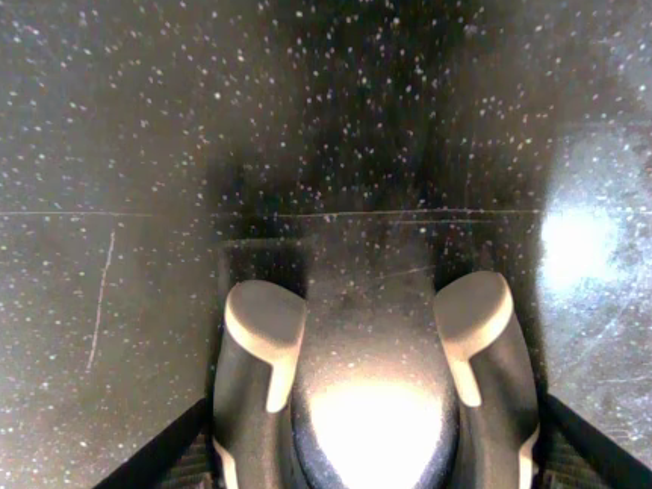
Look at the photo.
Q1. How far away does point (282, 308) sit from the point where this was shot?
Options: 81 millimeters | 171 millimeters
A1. 81 millimeters

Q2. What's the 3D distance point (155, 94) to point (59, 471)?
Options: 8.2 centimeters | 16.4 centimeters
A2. 8.2 centimeters

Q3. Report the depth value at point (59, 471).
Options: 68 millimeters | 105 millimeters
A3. 105 millimeters

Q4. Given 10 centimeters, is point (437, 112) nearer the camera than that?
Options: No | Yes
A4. Yes

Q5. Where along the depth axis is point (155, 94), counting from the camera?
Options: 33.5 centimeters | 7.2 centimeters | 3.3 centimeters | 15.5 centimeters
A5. 7.2 centimeters

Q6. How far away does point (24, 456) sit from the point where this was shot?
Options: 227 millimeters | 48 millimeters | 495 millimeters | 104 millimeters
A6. 104 millimeters

